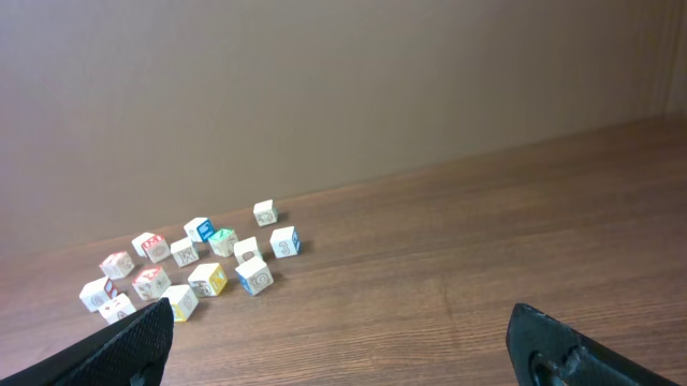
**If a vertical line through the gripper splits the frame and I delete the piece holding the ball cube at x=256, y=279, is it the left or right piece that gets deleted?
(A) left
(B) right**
(A) left

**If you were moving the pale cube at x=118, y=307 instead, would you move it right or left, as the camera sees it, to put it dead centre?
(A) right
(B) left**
(A) right

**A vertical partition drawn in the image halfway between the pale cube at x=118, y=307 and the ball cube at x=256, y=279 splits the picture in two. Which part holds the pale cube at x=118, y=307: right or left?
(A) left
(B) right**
(A) left

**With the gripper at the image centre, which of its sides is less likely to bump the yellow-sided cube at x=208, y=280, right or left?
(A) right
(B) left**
(A) right

